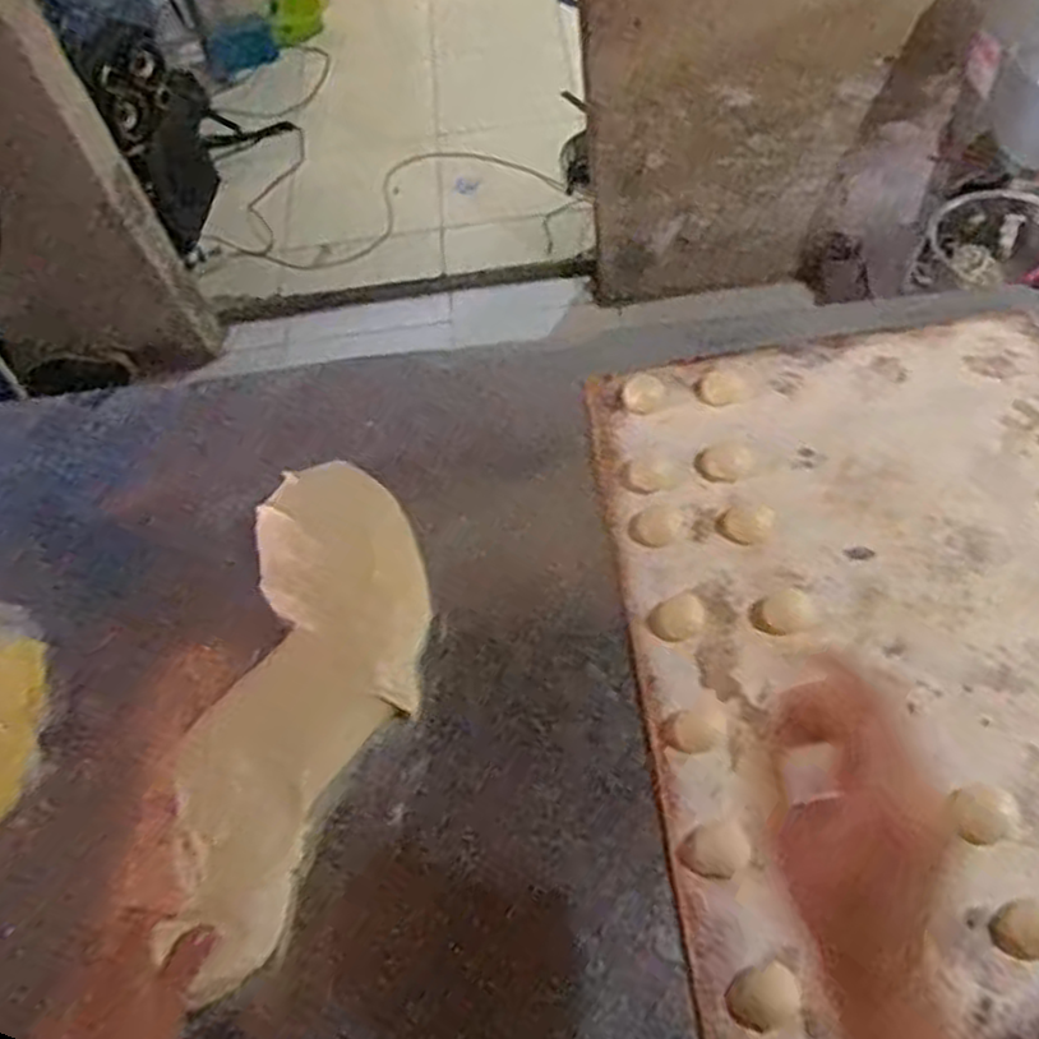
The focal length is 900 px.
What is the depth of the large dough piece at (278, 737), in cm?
65.8
